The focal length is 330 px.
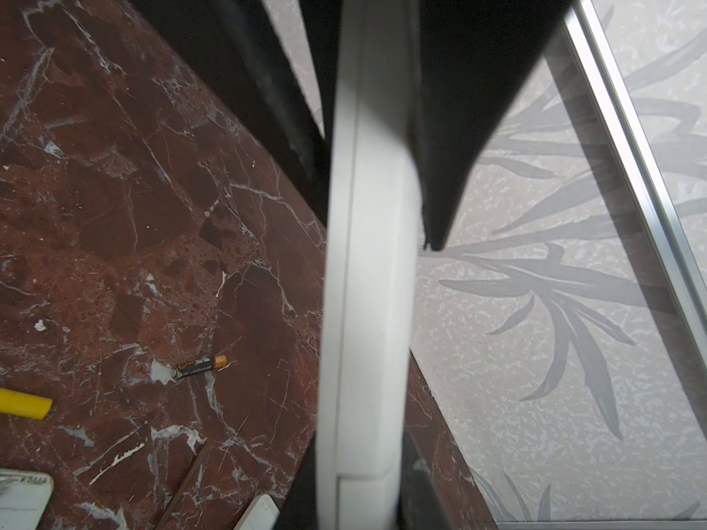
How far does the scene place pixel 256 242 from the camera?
14.80 inches

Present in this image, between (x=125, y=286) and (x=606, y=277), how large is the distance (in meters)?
0.58

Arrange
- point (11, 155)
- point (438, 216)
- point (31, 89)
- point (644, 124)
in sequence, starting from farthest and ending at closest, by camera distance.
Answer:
point (644, 124) → point (31, 89) → point (11, 155) → point (438, 216)

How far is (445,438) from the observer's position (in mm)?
570

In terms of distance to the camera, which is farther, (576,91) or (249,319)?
(576,91)

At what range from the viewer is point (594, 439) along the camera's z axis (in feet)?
1.78

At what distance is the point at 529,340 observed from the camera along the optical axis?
21.31 inches

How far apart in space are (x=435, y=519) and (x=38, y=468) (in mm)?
233

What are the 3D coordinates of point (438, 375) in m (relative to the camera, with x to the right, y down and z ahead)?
(0.159, 0.194, 0.623)

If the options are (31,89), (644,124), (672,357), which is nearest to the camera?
(31,89)

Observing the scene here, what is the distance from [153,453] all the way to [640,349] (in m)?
0.61

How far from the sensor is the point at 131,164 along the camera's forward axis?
0.29 m

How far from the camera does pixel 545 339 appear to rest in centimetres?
53.0

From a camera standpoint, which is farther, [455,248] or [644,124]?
[455,248]

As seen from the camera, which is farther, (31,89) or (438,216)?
(31,89)

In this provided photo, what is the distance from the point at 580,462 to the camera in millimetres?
562

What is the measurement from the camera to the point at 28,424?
187mm

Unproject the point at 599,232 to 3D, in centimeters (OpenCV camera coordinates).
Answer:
(34.6, -4.4, 45.9)

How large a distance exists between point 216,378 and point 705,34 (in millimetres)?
624

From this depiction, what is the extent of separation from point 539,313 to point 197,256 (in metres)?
0.50

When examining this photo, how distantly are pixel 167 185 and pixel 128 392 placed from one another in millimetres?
171

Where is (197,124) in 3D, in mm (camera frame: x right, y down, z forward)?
(-174, -147, 365)

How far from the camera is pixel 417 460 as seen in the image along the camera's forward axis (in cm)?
7.8
